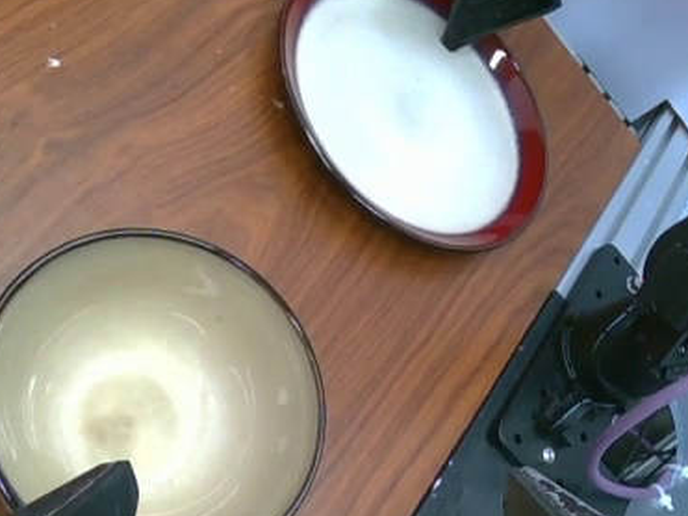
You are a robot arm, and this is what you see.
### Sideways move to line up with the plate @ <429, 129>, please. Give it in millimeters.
right: 57 mm

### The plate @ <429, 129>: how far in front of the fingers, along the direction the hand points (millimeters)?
about 337 mm

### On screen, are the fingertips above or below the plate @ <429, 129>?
below

